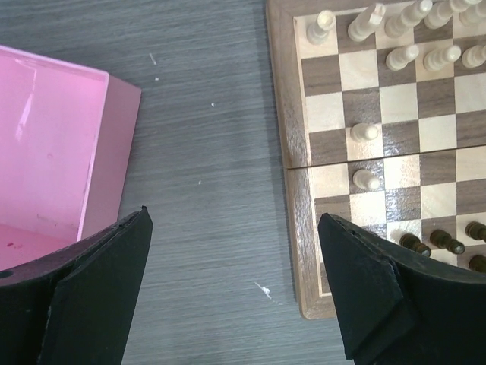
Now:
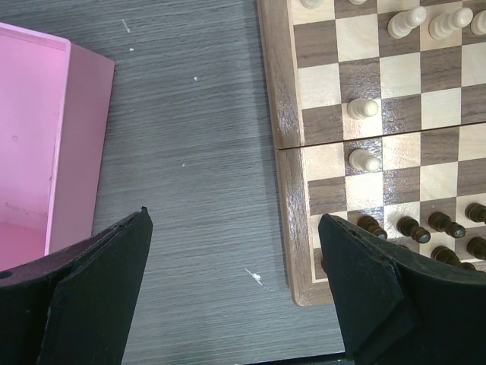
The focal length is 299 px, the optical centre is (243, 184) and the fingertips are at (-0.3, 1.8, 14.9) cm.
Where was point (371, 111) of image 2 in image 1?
[372, 135]
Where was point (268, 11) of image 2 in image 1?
[278, 46]
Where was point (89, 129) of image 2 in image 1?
[118, 149]
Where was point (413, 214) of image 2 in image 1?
[415, 231]
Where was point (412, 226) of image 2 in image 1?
[414, 242]
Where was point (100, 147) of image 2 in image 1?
[125, 165]
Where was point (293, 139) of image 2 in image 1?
[301, 160]
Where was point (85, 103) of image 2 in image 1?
[116, 125]
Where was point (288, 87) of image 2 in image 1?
[297, 113]
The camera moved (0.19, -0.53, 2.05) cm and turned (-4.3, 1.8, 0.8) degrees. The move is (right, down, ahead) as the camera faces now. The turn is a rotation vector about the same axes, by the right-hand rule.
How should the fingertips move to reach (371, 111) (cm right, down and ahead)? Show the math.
Same point in image 1: (372, 135)
Lens distortion: small
With the camera's turn undone = (372, 135) rotated by (4.3, -1.8, -0.8) degrees = (362, 111)
Disparity in x = 362 − 371 = -9 px, too small to triangulate
Depth ≈ 20.1 cm
Right of the camera = (x − centre x) × depth / focal length = (371 − 243) × 20.1 / 299 = 8.6 cm
Down from the camera = (y − centre y) × depth / focal length = (111 − 184) × 20.1 / 299 = -4.9 cm
Offset = (right, down, depth) − fingertips = (8.6, -4.9, 20.1) − (-0.3, 1.8, 14.9) = (8.9, -6.7, 5.2) cm
If I closed now, would that point be between the fingertips? no
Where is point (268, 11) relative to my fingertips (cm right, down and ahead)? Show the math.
Same point in image 1: (278, 46)
Lens distortion: small
With the camera's turn undone = (278, 46) rotated by (4.3, -1.8, -0.8) degrees = (268, 18)
Disparity in y = 18 − 11 = 7 px, too small to triangulate
Depth ≈ 21.1 cm
Right of the camera = (x − centre x) × depth / focal length = (268 − 243) × 21.1 / 299 = 1.8 cm
Down from the camera = (y − centre y) × depth / focal length = (11 − 184) × 21.1 / 299 = -12.2 cm
Offset = (right, down, depth) − fingertips = (1.8, -12.2, 21.1) − (-0.3, 1.8, 14.9) = (2.1, -14.0, 6.2) cm
If I closed now, would that point be between the fingertips? no
